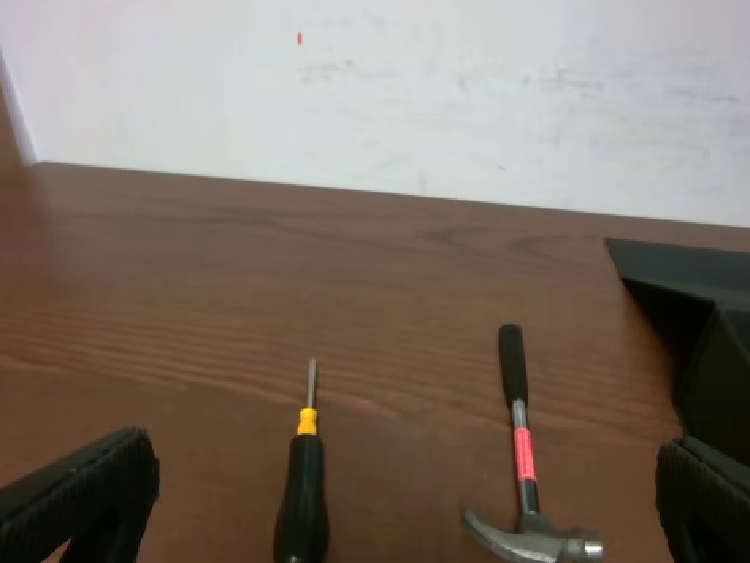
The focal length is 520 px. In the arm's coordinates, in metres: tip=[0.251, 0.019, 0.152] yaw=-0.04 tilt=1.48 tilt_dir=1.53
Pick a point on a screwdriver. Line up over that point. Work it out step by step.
Screwdriver: pixel (302, 525)
Spot straight below the gripper: below the image
Offset right in the image ≈ -0.042 m
Offset up in the image ≈ 0.081 m
Image right, in the arm's axes = (cos(yaw), sin(yaw)) = (cos(-0.04), sin(-0.04)) = (0.999, -0.040)
Image up, in the arm's axes = (-sin(yaw), cos(yaw)) = (0.040, 0.999)
Move = offset right * image right + offset up * image up = -0.042 * (0.999, -0.040) + 0.081 * (0.040, 0.999) = (-0.039, 0.083) m
Goal = tip + move = (0.251, 0.019) + (-0.039, 0.083) = (0.212, 0.102) m
Length of the move = sqrt((-0.039)^2 + 0.083^2) = 0.092 m
Lined up before the move (within 0.02 m)? 0.092 >= 0.02, so no
